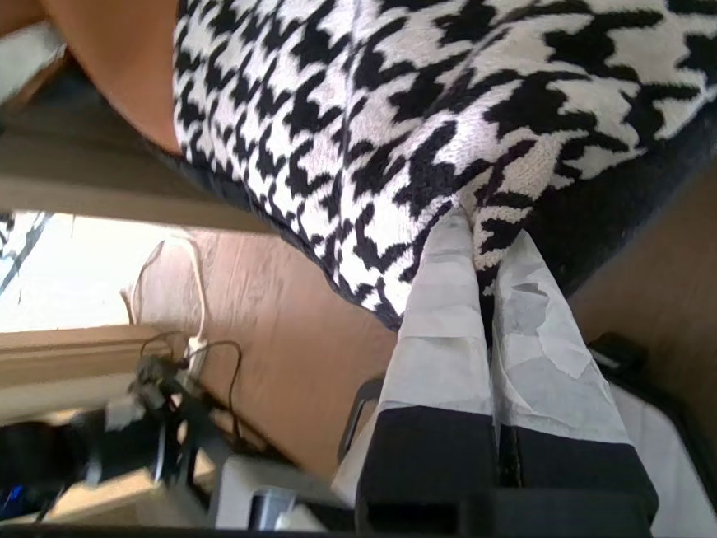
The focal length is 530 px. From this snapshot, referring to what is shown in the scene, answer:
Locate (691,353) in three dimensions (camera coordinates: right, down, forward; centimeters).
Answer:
(46.3, 11.8, 68.6)

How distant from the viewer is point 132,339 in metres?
1.833

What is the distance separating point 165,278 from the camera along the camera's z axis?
185.1 centimetres

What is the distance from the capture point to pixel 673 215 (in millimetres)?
690

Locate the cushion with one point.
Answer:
[426,68]

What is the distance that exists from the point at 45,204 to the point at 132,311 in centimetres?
149.2

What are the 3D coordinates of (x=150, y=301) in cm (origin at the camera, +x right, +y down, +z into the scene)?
(-71.1, 11.5, 196.0)

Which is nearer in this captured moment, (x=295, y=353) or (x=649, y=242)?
(x=649, y=242)

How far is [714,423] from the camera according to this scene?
2.202 feet

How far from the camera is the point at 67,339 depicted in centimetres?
171.8

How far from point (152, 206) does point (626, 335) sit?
0.703 m

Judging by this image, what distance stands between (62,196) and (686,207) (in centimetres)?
80.0

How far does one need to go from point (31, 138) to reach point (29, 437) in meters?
0.351

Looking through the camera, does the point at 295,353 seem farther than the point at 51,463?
Yes

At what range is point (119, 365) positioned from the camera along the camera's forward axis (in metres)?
1.792

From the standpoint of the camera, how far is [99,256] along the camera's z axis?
2204mm

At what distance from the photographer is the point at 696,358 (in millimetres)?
681
